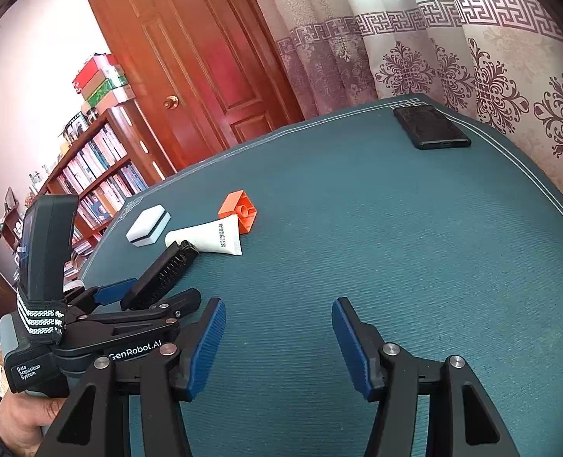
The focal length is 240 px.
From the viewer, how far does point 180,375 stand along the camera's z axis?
0.060 meters

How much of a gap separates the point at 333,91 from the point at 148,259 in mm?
514

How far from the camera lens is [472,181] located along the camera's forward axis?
169 mm

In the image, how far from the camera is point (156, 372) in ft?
0.188

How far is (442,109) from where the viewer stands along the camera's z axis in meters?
0.301

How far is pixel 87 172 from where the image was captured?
103.1 centimetres

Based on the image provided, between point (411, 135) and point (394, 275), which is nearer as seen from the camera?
point (394, 275)

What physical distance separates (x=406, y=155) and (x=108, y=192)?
1457mm

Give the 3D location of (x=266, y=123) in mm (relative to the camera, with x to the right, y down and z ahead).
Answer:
(-69, -503, 1060)

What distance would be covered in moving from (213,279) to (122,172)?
1215mm

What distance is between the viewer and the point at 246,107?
3.307 feet

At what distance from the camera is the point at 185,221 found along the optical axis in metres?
0.309

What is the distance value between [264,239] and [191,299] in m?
0.086

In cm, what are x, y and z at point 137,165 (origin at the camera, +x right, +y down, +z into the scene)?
(-68.5, -31.2, 95.9)

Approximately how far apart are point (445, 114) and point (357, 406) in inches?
16.16

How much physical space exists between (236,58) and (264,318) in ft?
3.626

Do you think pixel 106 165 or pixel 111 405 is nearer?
pixel 111 405

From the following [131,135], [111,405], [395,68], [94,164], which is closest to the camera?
[111,405]

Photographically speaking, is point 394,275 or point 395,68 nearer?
point 394,275

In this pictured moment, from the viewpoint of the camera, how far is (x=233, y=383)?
0.412ft

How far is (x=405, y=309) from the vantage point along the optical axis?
0.122m

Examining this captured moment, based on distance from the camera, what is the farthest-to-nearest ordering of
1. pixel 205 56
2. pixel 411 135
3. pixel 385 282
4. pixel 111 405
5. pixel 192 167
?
pixel 205 56, pixel 192 167, pixel 411 135, pixel 385 282, pixel 111 405

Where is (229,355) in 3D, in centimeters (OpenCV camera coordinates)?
(-3.6, 8.6, 14.3)
